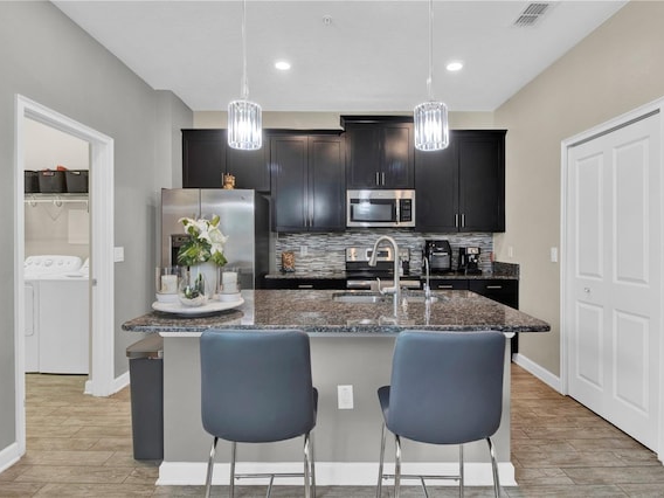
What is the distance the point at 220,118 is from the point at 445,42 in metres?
2.71

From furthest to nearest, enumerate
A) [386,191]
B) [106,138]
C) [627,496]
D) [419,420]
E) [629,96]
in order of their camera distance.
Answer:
[386,191] > [106,138] > [629,96] > [627,496] > [419,420]

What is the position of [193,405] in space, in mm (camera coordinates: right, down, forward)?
(-696, 784, 2154)

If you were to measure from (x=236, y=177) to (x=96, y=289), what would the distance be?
1867 millimetres

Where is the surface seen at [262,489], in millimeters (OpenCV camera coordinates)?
(-347, 1199, 2139)

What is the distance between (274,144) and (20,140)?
254 cm

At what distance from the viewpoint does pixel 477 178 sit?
4.70 metres

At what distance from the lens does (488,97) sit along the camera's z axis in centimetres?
441

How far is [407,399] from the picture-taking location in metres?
1.57

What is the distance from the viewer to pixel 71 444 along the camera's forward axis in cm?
263

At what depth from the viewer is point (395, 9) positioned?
2760 mm

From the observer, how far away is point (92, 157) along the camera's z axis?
3391 millimetres

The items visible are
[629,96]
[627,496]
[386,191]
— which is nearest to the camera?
[627,496]

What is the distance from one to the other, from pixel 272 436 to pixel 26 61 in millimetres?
2549

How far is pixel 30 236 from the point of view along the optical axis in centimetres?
464

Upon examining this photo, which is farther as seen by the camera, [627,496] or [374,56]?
[374,56]

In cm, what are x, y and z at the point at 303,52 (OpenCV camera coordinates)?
(-22, -154, 335)

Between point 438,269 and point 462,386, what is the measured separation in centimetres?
333

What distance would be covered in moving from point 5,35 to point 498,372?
299 cm

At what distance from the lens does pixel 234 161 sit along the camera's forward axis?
466 centimetres

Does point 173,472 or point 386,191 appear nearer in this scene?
point 173,472

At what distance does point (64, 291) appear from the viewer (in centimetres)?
382

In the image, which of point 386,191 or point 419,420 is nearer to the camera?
point 419,420
